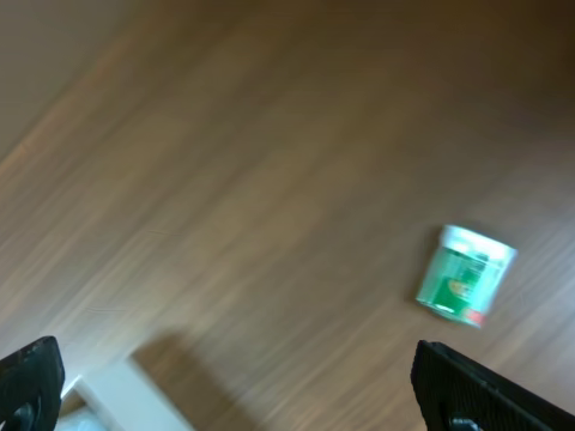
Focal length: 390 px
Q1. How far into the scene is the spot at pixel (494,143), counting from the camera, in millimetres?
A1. Approx. 451 millimetres.

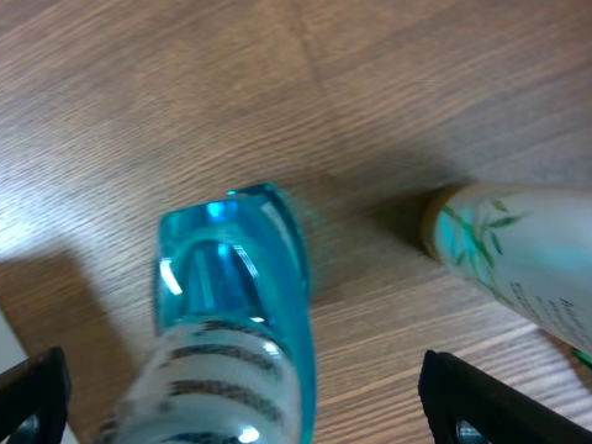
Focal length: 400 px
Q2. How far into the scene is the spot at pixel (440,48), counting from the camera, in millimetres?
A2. Approx. 211 millimetres.

